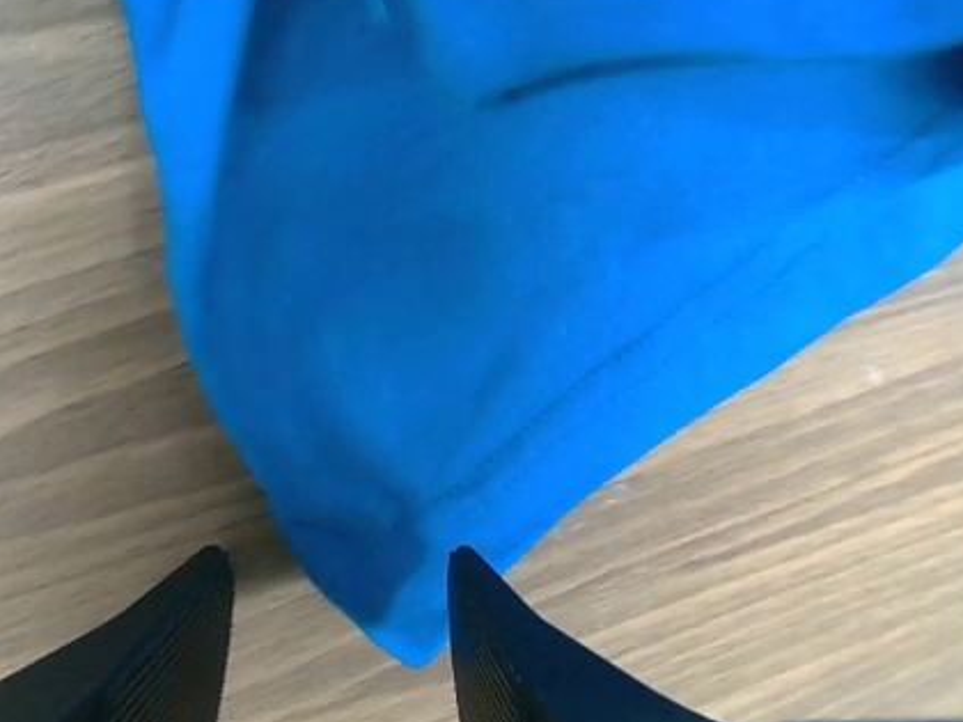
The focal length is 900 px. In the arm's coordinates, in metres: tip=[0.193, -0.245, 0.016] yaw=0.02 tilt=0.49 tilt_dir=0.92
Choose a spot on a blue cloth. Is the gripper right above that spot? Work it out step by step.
Blue cloth: pixel (530, 168)
Going straight down, the gripper lands at: (336, 555)
Gap right in the image ≈ 0.031 m
Gap up in the image ≈ 0.059 m
Image right, in the arm's axes = (cos(yaw), sin(yaw)) = (cos(0.02), sin(0.02)) = (1.000, 0.020)
Image up, in the arm's axes = (-sin(yaw), cos(yaw)) = (-0.020, 1.000)
Move = gap right * image right + gap up * image up = 0.031 * (1.000, 0.020) + 0.059 * (-0.020, 1.000) = (0.030, 0.060) m
Goal = tip + move = (0.193, -0.245) + (0.030, 0.060) = (0.223, -0.185) m
Length of the move = sqrt(0.030^2 + 0.060^2) = 0.067 m
Lined up (within 0.02 m)? 0.067 >= 0.02, so no
